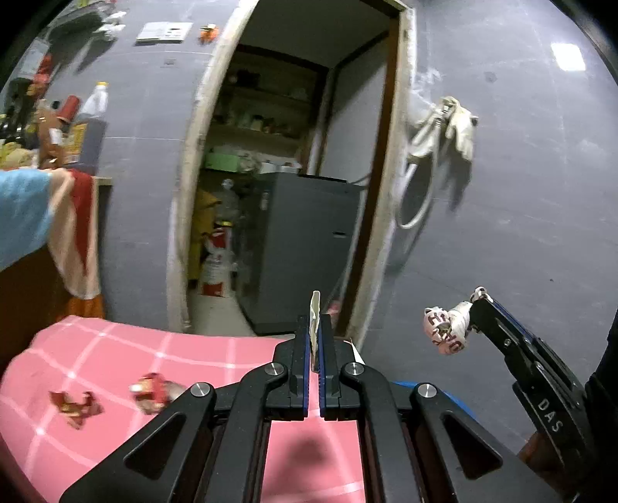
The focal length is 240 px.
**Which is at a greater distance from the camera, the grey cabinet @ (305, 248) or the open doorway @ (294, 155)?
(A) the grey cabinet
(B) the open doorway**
B

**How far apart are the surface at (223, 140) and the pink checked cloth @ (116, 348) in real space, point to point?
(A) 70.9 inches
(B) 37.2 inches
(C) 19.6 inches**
A

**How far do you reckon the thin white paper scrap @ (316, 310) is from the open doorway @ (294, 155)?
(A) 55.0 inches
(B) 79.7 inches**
B

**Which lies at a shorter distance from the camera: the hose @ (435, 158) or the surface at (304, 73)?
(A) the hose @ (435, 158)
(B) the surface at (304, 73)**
A

